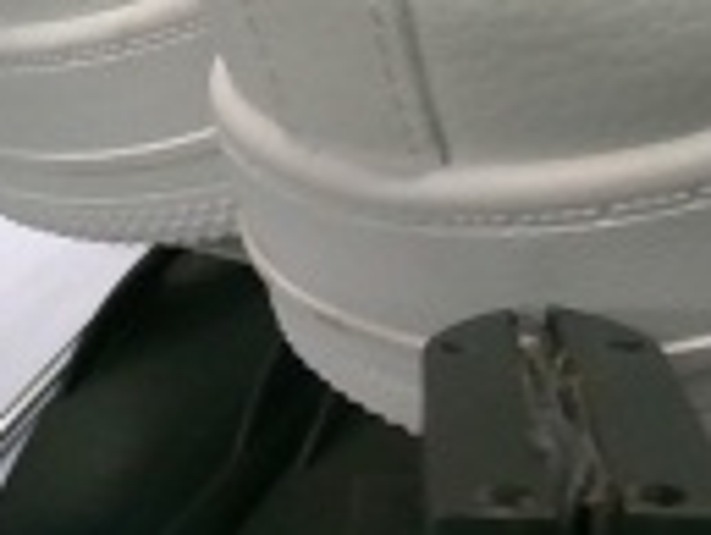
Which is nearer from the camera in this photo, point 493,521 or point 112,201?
point 493,521

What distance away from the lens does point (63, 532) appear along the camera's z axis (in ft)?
1.193

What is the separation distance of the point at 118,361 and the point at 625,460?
345 millimetres

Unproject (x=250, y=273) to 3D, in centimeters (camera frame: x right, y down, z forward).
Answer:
(-3.6, 0.3, 42.6)

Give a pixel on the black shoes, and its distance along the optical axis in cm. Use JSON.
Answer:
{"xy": [162, 449], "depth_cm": 37.6}

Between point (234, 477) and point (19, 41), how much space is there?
0.690 ft

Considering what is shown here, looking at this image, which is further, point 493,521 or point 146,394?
point 146,394

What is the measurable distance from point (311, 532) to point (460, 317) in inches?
8.35

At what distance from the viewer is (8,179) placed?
19.0cm

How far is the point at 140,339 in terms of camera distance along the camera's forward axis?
41.8 cm

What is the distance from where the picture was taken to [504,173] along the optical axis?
0.114 metres

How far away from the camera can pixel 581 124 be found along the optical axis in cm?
10.6

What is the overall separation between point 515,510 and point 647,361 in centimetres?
2.9

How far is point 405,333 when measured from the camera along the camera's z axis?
0.470 ft

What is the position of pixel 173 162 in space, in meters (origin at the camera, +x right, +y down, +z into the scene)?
(-0.026, -0.015, 0.174)

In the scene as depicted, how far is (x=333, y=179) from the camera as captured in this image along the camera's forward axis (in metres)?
0.128

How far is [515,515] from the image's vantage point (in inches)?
3.10
